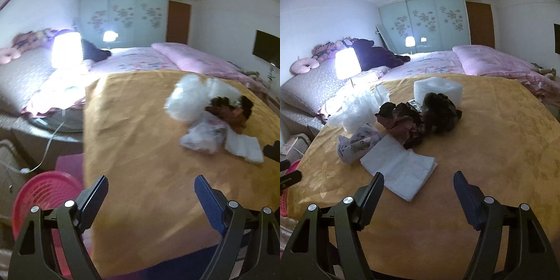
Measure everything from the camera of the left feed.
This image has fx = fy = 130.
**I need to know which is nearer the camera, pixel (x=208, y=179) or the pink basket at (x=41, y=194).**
pixel (x=208, y=179)

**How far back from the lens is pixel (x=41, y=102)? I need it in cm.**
61.0

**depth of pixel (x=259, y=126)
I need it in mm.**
234

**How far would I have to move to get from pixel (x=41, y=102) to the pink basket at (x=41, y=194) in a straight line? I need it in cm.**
64.0

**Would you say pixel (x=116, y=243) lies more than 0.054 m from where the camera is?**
yes

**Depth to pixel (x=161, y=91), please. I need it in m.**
0.304

